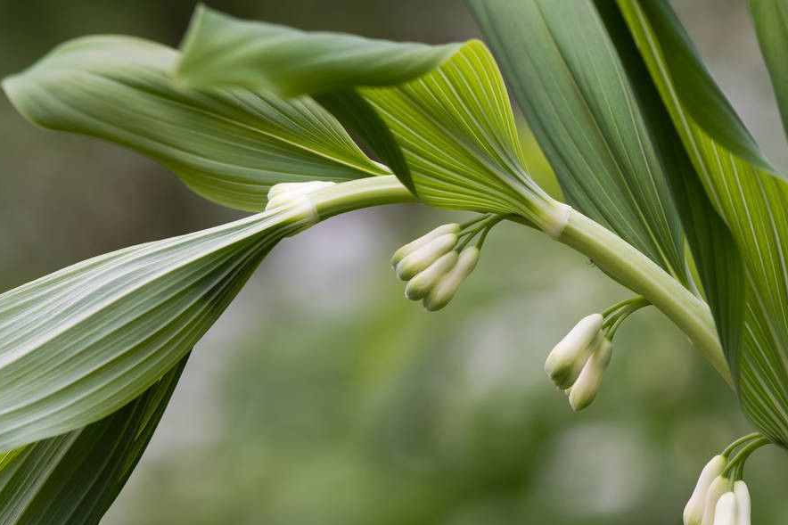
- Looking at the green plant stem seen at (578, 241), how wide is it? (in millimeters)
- 5 mm
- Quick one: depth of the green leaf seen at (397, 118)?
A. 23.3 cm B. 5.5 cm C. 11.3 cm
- A
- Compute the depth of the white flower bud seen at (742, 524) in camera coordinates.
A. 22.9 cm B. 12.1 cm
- A
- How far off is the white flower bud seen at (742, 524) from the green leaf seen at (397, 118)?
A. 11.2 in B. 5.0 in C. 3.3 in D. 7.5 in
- C
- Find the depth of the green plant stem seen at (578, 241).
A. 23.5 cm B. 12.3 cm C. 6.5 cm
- A
